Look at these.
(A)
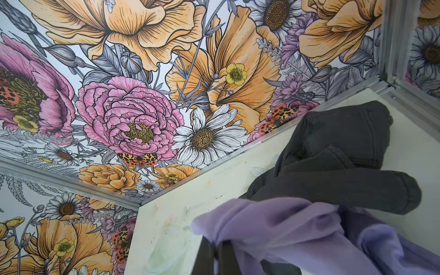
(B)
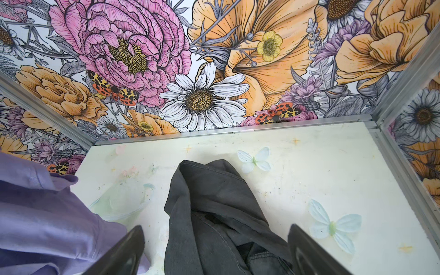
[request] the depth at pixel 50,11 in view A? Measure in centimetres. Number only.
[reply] 31.1
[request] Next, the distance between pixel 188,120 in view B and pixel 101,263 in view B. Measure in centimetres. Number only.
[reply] 56.9
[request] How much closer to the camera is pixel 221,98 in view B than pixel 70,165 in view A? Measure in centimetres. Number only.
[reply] 14.1
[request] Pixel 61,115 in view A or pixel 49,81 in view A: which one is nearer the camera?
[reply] pixel 49,81 in view A
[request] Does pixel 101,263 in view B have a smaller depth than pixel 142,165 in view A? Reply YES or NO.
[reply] YES
